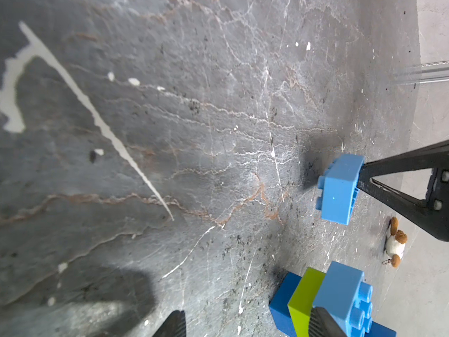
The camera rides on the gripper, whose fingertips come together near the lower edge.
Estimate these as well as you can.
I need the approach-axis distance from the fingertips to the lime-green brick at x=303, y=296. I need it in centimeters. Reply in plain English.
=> For the fingertips to be even with the lime-green brick at x=303, y=296, the arm must advance 4.7 cm.
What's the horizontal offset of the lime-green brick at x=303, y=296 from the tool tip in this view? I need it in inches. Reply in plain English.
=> Laterally, the lime-green brick at x=303, y=296 lies away from the gripper tips by 1.5 in to the right.
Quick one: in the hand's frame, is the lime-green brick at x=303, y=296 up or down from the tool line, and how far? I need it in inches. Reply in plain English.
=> The up/down move of the end effector in its own frame that lines it up with the lime-green brick at x=303, y=296 is 1.6 in down.
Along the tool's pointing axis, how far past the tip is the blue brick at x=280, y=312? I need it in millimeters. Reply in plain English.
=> Depth-wise, along the approach, the blue brick at x=280, y=312 lies in front of the fingers by 52 mm.
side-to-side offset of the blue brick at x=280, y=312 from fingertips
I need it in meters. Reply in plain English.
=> The arm's lateral step to align the jaws with the blue brick at x=280, y=312 is 0.024 m to the right.
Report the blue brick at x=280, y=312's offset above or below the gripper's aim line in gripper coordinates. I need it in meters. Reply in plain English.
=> The gripper's vertical error to the blue brick at x=280, y=312, expressed in its own frame, is 0.061 m down.
